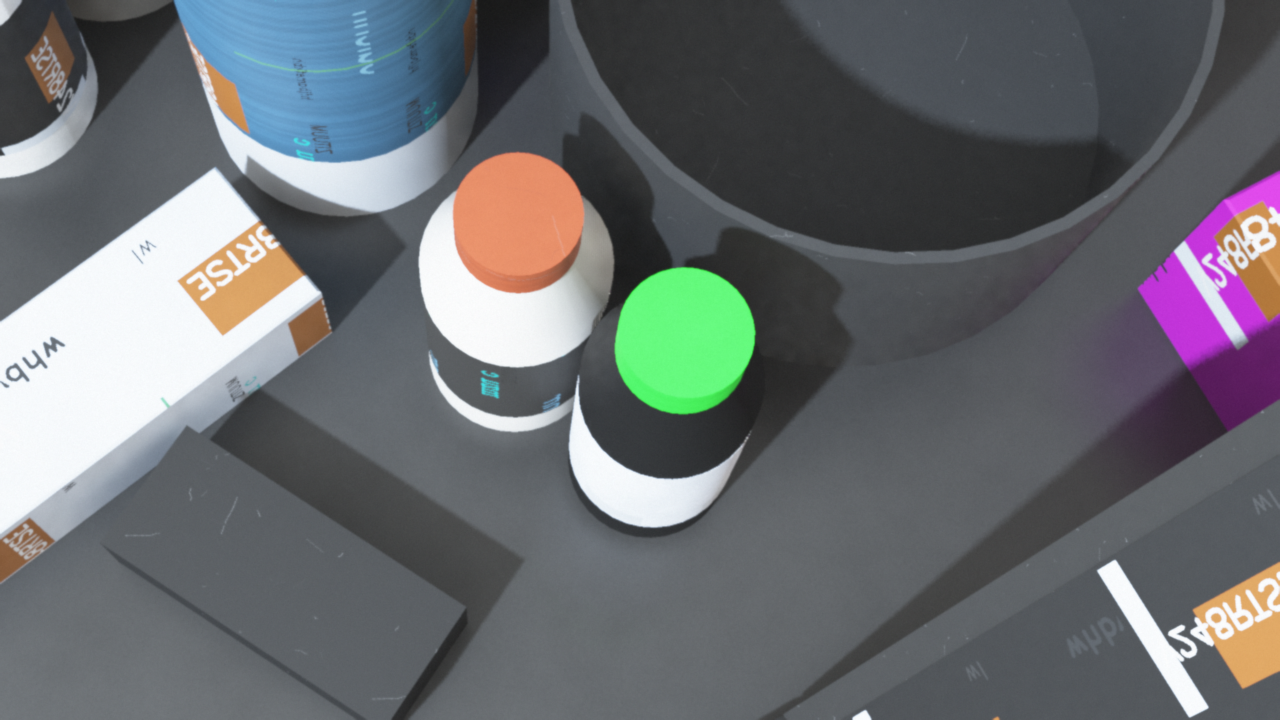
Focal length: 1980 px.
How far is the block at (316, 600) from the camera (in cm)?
50.9
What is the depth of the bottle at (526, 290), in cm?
48.2
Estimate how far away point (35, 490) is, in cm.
49.7
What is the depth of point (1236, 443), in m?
0.394
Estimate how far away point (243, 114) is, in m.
0.509
